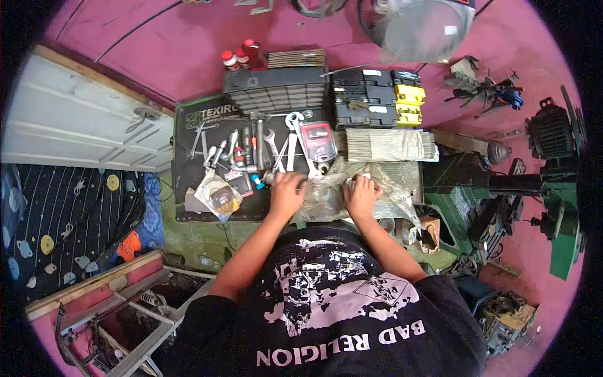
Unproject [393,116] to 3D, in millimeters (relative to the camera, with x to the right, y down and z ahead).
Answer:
(340, -256, 581)

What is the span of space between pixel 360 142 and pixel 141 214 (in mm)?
1926

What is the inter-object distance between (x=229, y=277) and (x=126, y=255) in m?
1.98

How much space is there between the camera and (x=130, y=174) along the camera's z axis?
1.31 metres

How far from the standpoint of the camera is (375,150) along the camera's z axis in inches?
23.15

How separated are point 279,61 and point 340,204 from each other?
0.50 metres

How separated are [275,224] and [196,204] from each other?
14.81 inches

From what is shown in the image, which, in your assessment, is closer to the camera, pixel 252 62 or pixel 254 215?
pixel 252 62

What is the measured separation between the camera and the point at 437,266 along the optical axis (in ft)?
4.43

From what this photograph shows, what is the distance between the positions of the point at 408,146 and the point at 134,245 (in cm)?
230.0

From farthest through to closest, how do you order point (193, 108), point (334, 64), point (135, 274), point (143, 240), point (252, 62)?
point (143, 240) > point (135, 274) > point (193, 108) > point (334, 64) > point (252, 62)

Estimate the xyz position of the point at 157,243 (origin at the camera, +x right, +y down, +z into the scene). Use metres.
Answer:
(-1.343, 0.529, 1.474)

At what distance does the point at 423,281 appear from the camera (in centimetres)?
31.7

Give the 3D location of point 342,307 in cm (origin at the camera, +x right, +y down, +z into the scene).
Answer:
(6.4, 16.5, 22.9)

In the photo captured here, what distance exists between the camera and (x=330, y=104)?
578mm

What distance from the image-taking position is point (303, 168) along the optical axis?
0.67 metres

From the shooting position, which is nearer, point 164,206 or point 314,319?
point 314,319

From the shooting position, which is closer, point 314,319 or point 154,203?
point 314,319

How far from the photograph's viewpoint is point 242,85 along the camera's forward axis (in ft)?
1.57

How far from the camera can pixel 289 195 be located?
0.52 meters

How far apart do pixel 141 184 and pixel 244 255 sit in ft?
5.66

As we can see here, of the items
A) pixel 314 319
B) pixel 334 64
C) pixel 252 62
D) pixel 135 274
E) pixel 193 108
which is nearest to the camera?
pixel 314 319

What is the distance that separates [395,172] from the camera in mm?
658
